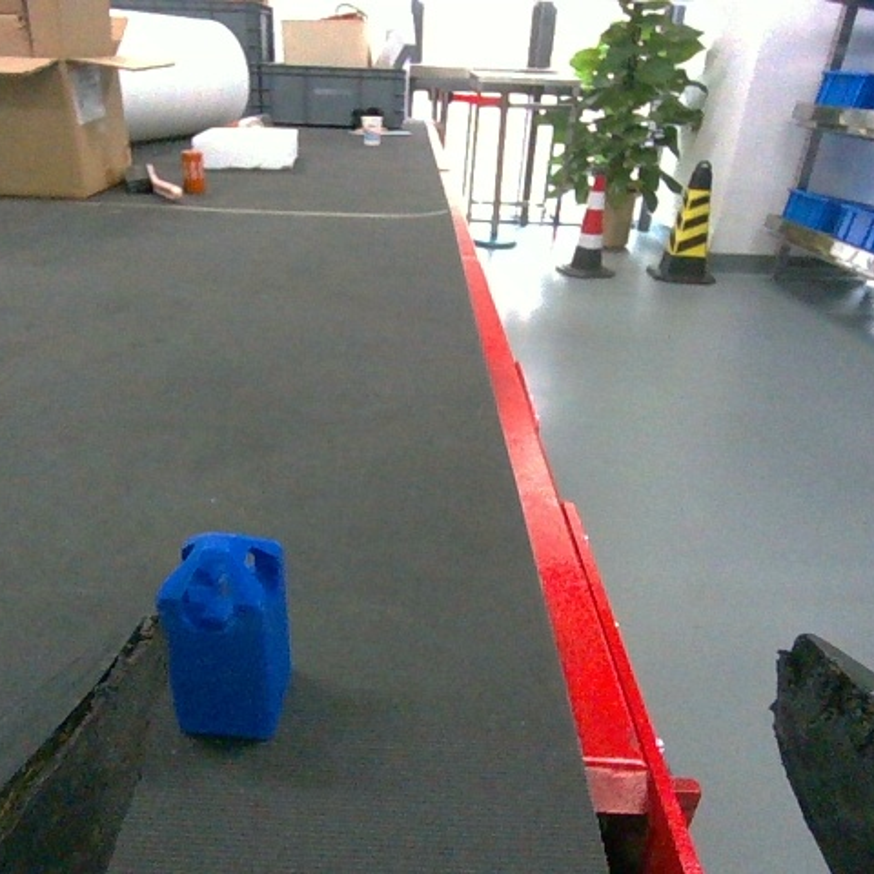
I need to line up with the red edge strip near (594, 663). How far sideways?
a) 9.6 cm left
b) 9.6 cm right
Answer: b
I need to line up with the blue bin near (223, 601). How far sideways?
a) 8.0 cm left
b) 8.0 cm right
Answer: a
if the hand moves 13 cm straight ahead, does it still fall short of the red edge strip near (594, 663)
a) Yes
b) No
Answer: a
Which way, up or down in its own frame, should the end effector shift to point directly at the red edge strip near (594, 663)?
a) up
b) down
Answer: b
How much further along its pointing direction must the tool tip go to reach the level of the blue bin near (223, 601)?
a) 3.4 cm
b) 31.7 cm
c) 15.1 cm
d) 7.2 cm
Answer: c
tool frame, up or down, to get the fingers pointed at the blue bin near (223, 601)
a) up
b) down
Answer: b
